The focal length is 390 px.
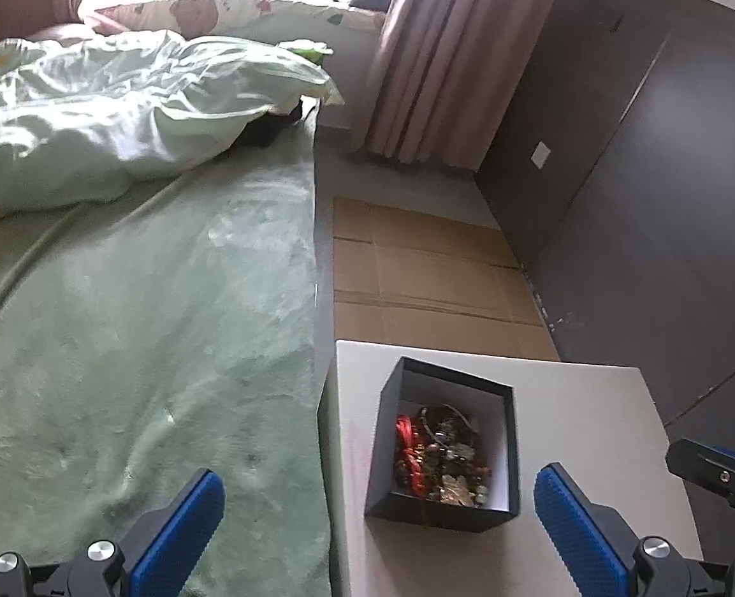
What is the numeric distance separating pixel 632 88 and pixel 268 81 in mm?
1002

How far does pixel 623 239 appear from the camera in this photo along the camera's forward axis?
35.46 inches

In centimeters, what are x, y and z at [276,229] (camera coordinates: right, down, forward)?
(-11.5, -8.9, 48.6)

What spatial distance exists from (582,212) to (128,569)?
50.78 inches

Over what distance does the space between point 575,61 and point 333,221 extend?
42.30 inches

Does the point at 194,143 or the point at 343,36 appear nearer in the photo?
the point at 194,143

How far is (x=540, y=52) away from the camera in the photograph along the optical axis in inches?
50.42

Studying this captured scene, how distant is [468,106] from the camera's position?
1482 mm

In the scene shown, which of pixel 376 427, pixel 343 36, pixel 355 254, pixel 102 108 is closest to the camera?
pixel 376 427

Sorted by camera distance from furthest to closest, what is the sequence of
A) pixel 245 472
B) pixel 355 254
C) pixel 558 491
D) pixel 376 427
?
pixel 355 254
pixel 376 427
pixel 245 472
pixel 558 491

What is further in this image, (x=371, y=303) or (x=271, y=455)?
(x=371, y=303)

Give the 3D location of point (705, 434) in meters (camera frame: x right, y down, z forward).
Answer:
(0.724, 0.255, 0.562)

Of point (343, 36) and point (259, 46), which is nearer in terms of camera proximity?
point (259, 46)

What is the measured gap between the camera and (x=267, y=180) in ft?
1.853

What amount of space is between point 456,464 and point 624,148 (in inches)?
42.40

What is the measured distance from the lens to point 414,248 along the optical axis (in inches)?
51.01

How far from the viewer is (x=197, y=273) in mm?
396

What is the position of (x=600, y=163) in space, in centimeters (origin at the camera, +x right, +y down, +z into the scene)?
(69.9, -43.9, 99.6)

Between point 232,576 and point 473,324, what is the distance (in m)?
0.995

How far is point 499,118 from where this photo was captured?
5.013 feet

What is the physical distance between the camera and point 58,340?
0.291 m

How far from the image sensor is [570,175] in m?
1.137

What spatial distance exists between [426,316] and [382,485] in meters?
0.862
